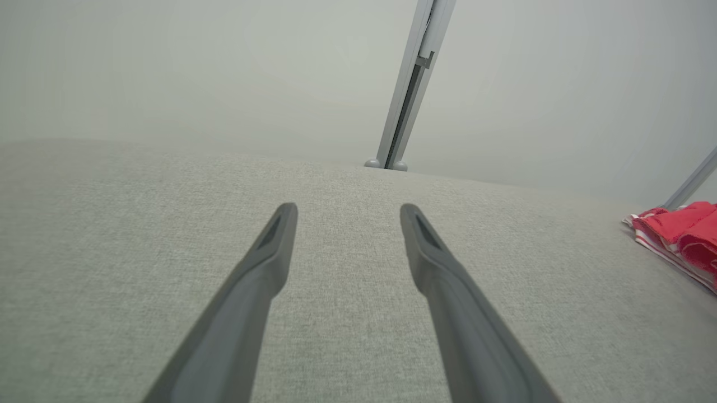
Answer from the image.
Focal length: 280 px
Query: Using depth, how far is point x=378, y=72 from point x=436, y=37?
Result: roughly 13.5 centimeters
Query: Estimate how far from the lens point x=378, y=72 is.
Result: roughly 58.0 centimeters
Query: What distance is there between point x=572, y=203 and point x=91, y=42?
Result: roughly 85.9 centimeters
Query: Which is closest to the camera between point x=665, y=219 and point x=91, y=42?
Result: point x=665, y=219
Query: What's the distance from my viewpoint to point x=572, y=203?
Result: roughly 39.9 centimeters
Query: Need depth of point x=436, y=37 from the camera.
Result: roughly 56.0 centimeters
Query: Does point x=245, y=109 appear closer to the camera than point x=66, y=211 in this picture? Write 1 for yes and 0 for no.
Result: 0
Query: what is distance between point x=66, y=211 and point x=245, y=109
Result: roughly 42.2 centimeters
